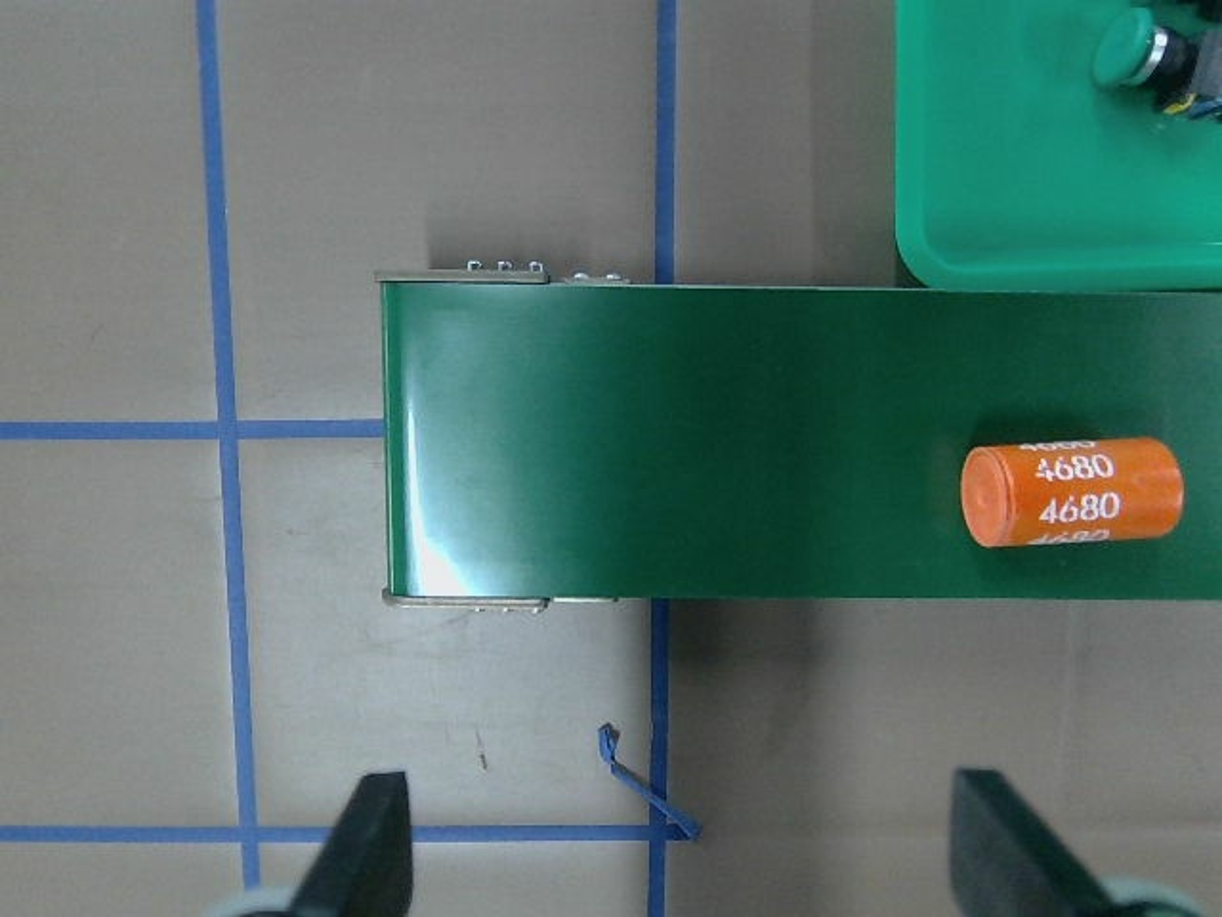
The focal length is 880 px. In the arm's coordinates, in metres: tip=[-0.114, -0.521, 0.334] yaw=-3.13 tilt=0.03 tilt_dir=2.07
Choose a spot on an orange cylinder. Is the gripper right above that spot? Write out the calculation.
Orange cylinder: at (1075, 491)
Going straight down, the gripper lands at: (635, 510)
Gap right in the picture ≈ 0.188 m
Gap up in the picture ≈ 0.014 m
Picture right, in the arm's axes = (cos(yaw), sin(yaw)) = (cos(-3.13), sin(-3.13)) = (-1.000, -0.012)
Picture up, in the arm's axes = (-sin(yaw), cos(yaw)) = (0.012, -1.000)
Move = gap right × picture right + gap up × picture up = 0.188 × (-1.000, -0.012) + 0.014 × (0.012, -1.000) = (-0.188, -0.016) m
Target = tip + move = (-0.114, -0.521) + (-0.188, -0.016) = (-0.302, -0.537) m
Length of the move = √((-0.188)² + (-0.016)²) = 0.189 m
Lined up (within 0.02 m)? 0.189 ≥ 0.02, so no
